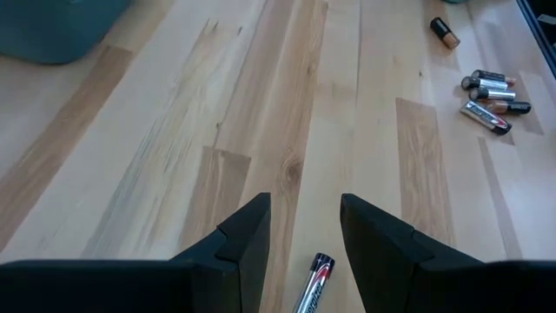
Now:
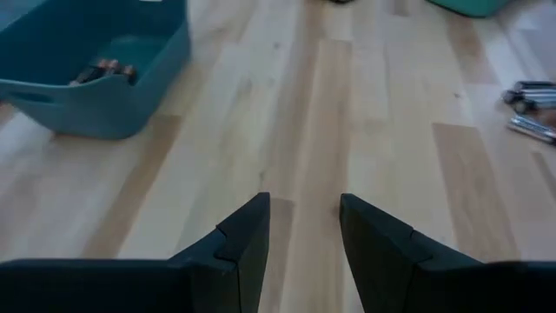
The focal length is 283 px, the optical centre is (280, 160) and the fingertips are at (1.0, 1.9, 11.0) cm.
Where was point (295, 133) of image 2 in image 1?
[259, 87]
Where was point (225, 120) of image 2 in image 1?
[184, 64]
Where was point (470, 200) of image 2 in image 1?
[418, 173]
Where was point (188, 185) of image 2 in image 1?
[133, 128]
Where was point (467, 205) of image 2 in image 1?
[415, 178]
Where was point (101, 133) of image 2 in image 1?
[33, 56]
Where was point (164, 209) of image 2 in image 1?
[103, 150]
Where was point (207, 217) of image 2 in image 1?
[151, 165]
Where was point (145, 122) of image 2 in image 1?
[87, 51]
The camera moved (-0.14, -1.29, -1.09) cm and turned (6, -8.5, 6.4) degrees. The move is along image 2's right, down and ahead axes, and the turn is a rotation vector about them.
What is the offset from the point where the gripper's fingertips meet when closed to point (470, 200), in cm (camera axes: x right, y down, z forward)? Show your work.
Match in image 1: (418, 173)
Lens distortion: small
Corrected for the turn = (418, 173) rotated by (-6, 8.5, -6.4) degrees = (478, 186)
Shift in y = 186 − 200 = -14 px
Pixels from centre = 186 − 160 = 26 px
Depth = (focal length × move down − pixels from centre × move ahead) / shift = (283 × (-1.29) − 26 × (-1.09)) / (-14) = (-365.07 − (-28.34)) / (-14) = -336.73 / (-14) = 24.1 cm
Right of the camera ≈ 16.4 cm
Down from the camera ≈ 3.5 cm
Offset = (right, down, depth) − fingertips = (16.4, 3.5, 24.1) − (1.0, 1.9, 11.0) = (15.4, 1.6, 13.1) cm
Would the fingertips close on that exact spot? no
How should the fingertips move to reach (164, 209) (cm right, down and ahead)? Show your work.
Match in image 1: (103, 150)
Lens distortion: small
Corrected for the turn = (103, 150) rotated by (-6, 8.5, -6.4) degrees = (158, 195)
Shift in y = 195 − 209 = -14 px
Pixels from centre = 195 − 160 = 35 px
Depth = (focal length × move down − pixels from centre × move ahead) / shift = (283 × (-1.29) − 35 × (-1.09)) / (-14) = (-365.07 − (-38.15)) / (-14) = -326.92 / (-14) = 23.4 cm
Right of the camera = (x − centre x) × depth / focal length = (164 − 280) × 23.4 / 283 = -9.6 cm
Down from the camera = (y − centre y) × depth / focal length = (209 − 160) × 23.4 / 283 = 4.1 cm
Offset = (right, down, depth) − fingertips = (-9.6, 4.1, 23.4) − (1.0, 1.9, 11.0) = (-10.6, 2.2, 12.4) cm
Would the fingertips close on that exact spot? no
